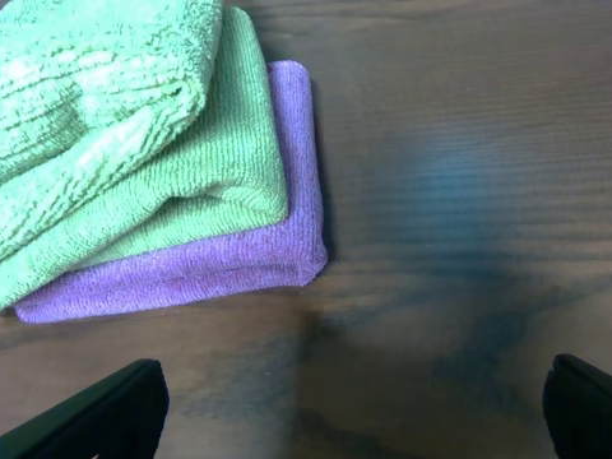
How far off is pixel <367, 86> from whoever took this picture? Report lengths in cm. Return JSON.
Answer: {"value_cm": 24}
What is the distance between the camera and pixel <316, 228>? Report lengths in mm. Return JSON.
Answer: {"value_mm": 174}
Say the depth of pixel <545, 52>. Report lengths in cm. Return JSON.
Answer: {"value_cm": 22}
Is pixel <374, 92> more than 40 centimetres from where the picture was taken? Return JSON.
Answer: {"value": false}
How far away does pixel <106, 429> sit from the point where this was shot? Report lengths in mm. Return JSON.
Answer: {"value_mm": 80}
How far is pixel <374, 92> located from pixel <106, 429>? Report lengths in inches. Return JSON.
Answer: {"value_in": 8}
